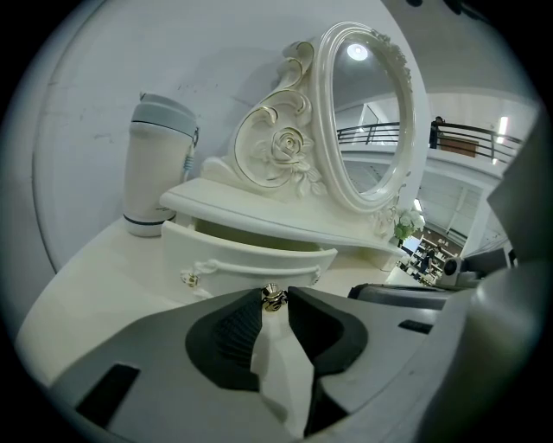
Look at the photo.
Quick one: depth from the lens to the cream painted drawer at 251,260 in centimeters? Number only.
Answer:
10.1
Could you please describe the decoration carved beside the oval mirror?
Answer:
It has a carved rose with leaves and curling scrolls.
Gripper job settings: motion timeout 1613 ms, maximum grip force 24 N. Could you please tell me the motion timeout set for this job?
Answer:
1613 ms
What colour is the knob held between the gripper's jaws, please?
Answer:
Gold
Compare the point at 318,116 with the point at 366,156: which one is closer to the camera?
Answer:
point at 318,116
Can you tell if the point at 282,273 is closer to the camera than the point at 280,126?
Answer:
Yes.
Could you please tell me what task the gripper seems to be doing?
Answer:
Opening or closing a drawer
